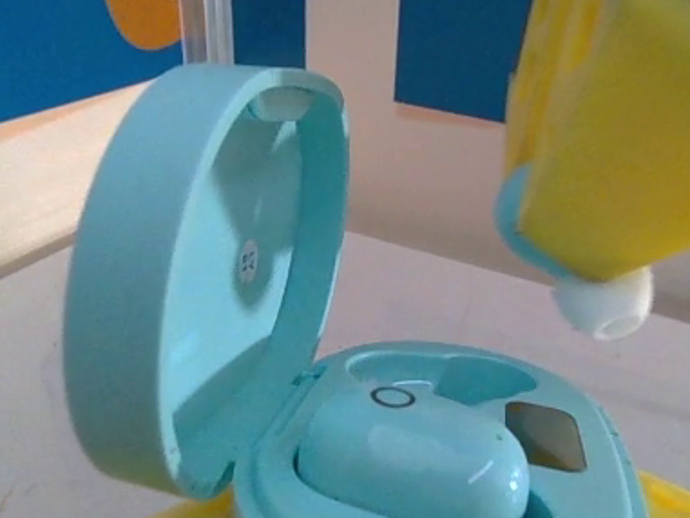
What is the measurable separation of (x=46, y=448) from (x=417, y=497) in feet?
1.53

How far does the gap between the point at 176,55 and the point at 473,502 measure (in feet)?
2.71

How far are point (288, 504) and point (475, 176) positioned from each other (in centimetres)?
70.6

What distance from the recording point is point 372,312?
629 mm

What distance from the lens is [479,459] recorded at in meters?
0.07

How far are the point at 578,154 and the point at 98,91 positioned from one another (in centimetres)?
73.4

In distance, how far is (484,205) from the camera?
2.499 ft

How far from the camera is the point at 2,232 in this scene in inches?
27.23

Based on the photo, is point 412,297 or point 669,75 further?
point 412,297

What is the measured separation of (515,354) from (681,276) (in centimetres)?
23.4

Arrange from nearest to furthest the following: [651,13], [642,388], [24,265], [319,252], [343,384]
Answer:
[651,13] < [343,384] < [319,252] < [642,388] < [24,265]

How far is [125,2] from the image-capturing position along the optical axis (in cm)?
74.6

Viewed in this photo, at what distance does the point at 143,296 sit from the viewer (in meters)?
0.08

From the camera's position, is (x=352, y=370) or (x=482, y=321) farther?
(x=482, y=321)

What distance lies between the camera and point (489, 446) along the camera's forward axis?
0.07 meters

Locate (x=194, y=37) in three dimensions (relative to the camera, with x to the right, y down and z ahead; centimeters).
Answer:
(-16.8, -25.2, 82.9)

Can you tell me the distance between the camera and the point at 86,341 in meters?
0.08

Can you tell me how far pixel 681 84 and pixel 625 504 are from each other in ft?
0.15

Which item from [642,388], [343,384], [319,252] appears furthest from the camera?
[642,388]

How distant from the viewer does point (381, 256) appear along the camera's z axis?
0.72 m

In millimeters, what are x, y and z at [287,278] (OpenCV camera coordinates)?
(-11, 4, 138)

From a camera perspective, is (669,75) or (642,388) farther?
(642,388)

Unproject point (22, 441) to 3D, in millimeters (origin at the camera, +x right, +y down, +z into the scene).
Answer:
(-208, 118, 491)
